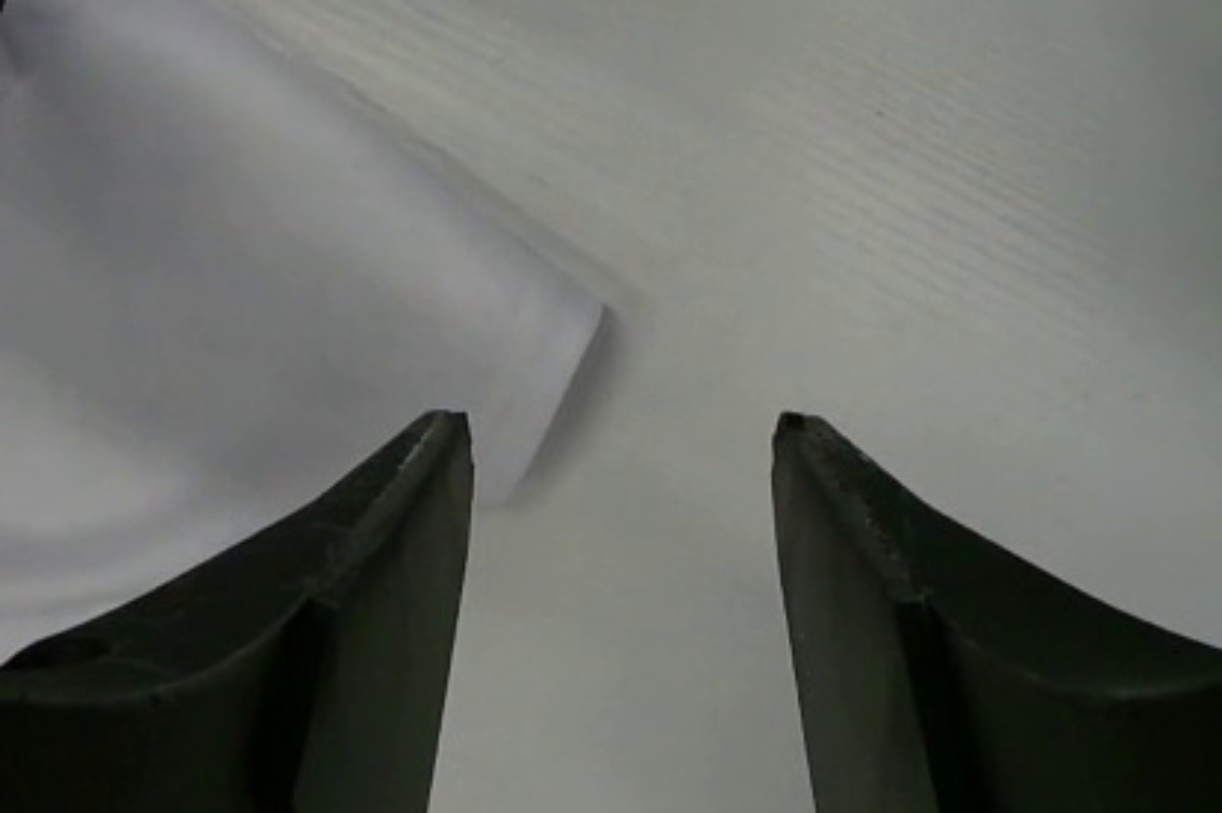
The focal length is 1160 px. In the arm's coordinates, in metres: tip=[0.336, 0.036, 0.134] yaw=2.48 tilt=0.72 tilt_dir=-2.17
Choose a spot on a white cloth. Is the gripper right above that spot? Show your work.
White cloth: at (139, 287)
Where the gripper would land: (657, 287)
Error right in the image ≈ -0.127 m
Error up in the image ≈ 0.001 m
Image right, in the arm's axes = (cos(yaw), sin(yaw)) = (cos(2.48), sin(2.48)) = (-0.789, 0.614)
Image up, in the arm's axes = (-sin(yaw), cos(yaw)) = (-0.614, -0.789)
Move = error right × image right + error up × image up = -0.127 × (-0.789, 0.614) + 0.001 × (-0.614, -0.789) = (0.100, -0.079) m
New position = tip + move = (0.336, 0.036) + (0.100, -0.079) = (0.436, -0.043) m
Distance to move = √(0.100² + (-0.079)²) = 0.127 m
Lined up (within 0.02 m)? 0.127 ≥ 0.02, so no
